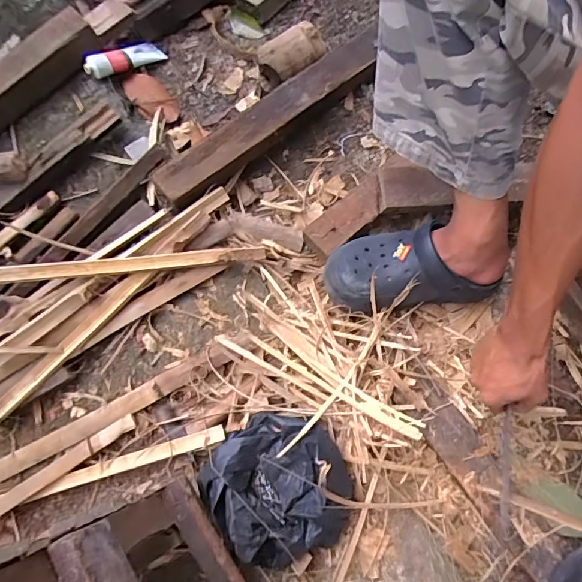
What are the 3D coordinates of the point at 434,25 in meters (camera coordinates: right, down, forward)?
(0.136, -0.249, 0.400)

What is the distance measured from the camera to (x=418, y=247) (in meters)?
0.586

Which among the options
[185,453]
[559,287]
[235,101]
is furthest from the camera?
[235,101]

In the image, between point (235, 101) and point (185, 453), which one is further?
point (235, 101)

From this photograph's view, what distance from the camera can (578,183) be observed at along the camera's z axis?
0.321 meters

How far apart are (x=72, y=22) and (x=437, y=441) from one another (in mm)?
830

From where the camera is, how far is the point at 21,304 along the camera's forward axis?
0.623m

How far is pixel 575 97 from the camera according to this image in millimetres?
297

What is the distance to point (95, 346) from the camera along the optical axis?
2.104ft

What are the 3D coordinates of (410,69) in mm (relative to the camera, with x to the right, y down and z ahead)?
(134, -244, 473)

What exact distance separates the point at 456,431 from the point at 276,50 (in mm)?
640

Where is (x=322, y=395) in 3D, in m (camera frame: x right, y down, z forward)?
(0.045, 0.140, 0.578)

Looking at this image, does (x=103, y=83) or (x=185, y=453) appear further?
(x=103, y=83)

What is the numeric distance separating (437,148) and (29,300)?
0.573 meters

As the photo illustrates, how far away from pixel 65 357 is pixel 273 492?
331mm

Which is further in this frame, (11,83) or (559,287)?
(11,83)

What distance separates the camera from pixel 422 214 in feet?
2.237

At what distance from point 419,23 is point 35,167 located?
22.55 inches

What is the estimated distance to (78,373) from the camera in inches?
25.44

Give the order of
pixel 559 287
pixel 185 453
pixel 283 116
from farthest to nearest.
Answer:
pixel 283 116, pixel 185 453, pixel 559 287

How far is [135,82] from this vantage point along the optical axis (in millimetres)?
775

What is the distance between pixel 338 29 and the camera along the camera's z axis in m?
0.816

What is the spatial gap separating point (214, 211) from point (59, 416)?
359mm
